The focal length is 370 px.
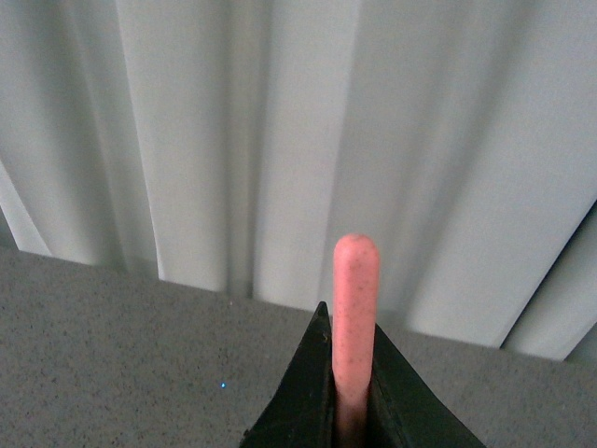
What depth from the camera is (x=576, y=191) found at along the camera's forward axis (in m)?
0.304

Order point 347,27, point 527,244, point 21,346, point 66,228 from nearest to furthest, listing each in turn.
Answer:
point 347,27 → point 527,244 → point 21,346 → point 66,228

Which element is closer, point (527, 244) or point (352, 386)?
point (352, 386)

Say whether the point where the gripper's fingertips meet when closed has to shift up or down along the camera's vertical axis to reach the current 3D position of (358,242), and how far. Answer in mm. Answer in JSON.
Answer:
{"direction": "up", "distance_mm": 20}

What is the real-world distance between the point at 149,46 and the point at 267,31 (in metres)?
0.093

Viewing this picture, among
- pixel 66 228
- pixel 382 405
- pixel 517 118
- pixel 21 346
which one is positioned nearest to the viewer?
pixel 382 405

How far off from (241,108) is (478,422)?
379 millimetres

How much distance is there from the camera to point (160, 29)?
0.279 meters

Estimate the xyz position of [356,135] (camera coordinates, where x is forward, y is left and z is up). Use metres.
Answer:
(0.304, -0.047, 0.076)

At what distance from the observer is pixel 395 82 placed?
287mm

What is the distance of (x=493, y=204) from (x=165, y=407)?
1.141 ft

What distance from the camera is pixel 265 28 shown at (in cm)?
30.2

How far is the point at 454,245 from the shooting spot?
36.6 cm

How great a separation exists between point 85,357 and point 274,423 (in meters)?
0.384

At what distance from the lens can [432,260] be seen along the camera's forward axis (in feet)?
1.306

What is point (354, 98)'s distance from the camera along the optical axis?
282 mm

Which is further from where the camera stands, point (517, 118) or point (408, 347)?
point (408, 347)

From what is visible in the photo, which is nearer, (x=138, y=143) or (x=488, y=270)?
(x=138, y=143)

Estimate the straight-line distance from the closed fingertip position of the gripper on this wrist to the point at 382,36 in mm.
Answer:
231

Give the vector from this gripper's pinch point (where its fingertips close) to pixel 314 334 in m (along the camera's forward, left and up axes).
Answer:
(-0.018, 0.004, -0.001)

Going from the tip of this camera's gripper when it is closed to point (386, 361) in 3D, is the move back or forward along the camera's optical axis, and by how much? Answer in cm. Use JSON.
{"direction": "back", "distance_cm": 2.7}

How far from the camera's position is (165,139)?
1.101 feet

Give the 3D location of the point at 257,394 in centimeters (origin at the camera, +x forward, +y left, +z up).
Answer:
(35.5, 4.0, -15.9)

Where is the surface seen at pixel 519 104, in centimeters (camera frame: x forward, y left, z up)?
(28.1, -16.8, 9.5)

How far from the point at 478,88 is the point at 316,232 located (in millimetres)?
190

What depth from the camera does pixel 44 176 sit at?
1.301 feet

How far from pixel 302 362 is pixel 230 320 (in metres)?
0.366
